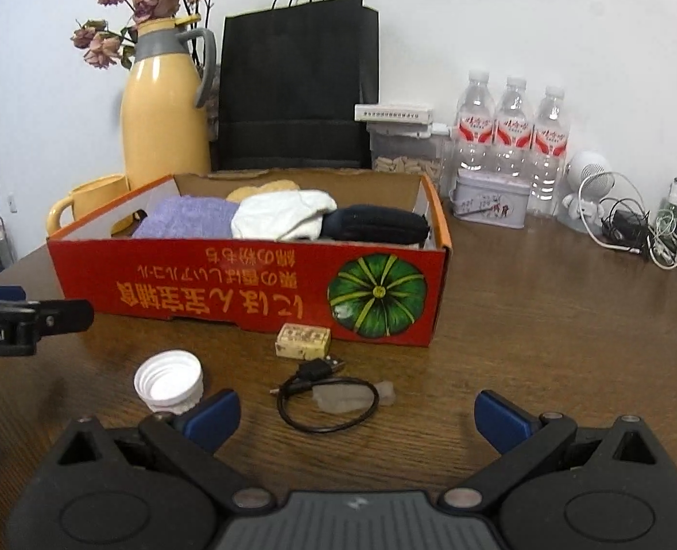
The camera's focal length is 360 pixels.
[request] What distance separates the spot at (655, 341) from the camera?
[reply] The camera is 8.7 inches from the spot at (655, 341).
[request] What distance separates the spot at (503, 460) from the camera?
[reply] The camera is 2.5 inches from the spot at (503, 460).
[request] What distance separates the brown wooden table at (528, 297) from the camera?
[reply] The camera is 11.2 inches from the brown wooden table at (528, 297).
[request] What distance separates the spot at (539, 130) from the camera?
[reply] The camera is 18.1 inches from the spot at (539, 130).
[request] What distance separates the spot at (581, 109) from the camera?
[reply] The camera is 17.7 inches from the spot at (581, 109).
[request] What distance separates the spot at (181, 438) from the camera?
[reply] The camera is 2.9 inches from the spot at (181, 438).
